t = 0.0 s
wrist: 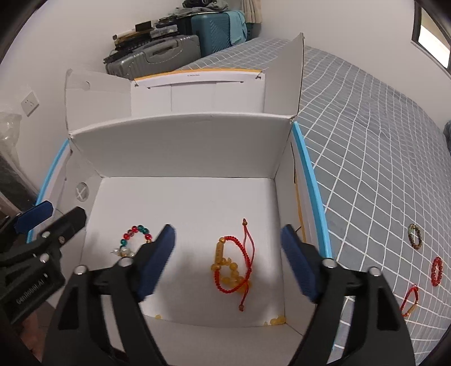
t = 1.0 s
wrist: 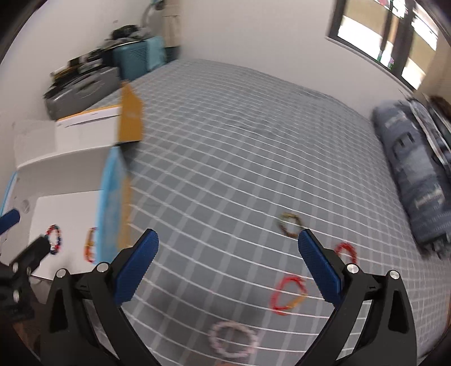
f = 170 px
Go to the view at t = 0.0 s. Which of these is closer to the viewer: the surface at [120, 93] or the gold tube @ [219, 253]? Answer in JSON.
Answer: {"answer": "gold tube @ [219, 253]"}
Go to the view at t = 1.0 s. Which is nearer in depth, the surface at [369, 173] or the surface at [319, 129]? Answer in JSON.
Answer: {"answer": "surface at [369, 173]"}
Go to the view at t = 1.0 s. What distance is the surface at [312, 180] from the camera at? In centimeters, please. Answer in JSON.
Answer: {"answer_cm": 45.3}
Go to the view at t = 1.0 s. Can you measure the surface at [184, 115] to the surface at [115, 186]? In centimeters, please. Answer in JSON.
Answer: {"answer_cm": 41.8}
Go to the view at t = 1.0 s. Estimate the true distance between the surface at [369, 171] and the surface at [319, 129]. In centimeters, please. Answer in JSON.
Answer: {"answer_cm": 28.8}
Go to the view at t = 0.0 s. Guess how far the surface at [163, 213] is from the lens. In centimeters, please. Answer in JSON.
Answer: {"answer_cm": 24.3}
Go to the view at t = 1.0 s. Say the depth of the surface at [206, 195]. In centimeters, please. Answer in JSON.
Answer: {"answer_cm": 36.2}
